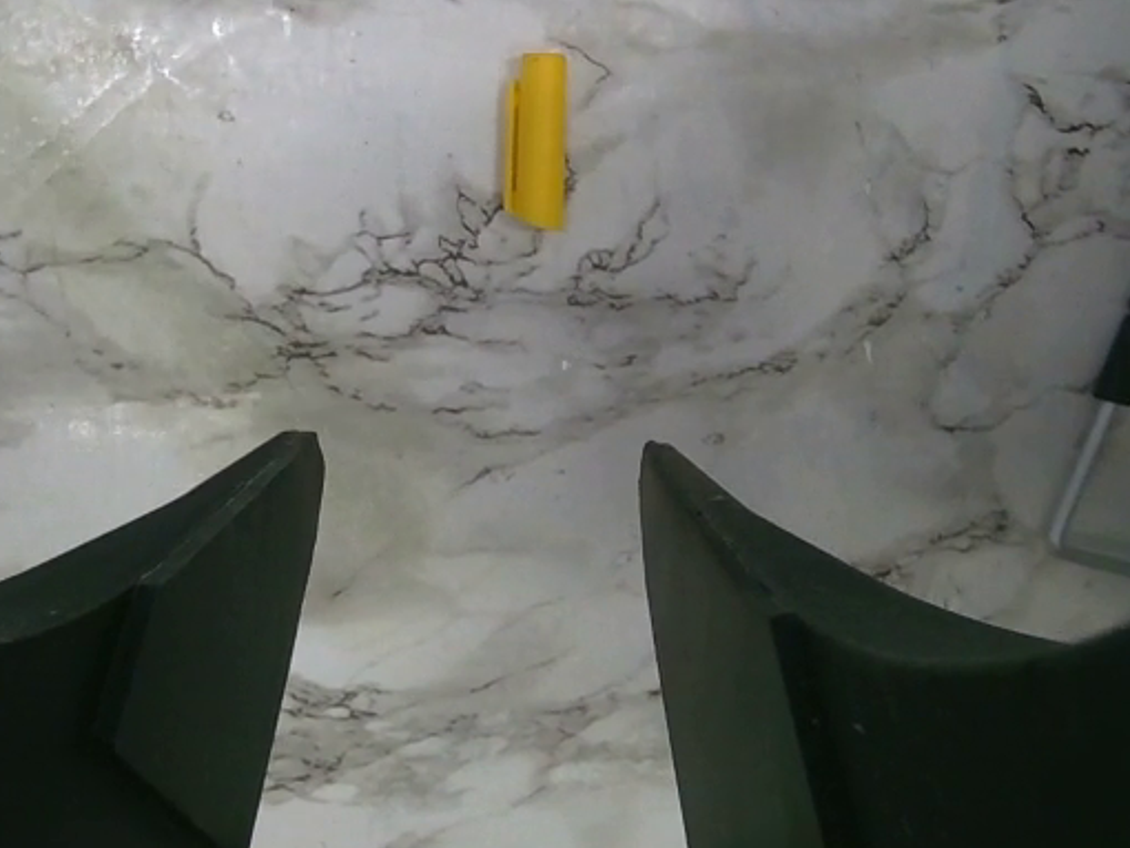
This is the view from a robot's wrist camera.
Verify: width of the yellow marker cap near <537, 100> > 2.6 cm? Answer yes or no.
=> no
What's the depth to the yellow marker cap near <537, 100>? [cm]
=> 20.8 cm
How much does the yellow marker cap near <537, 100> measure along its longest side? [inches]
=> 1.6 in
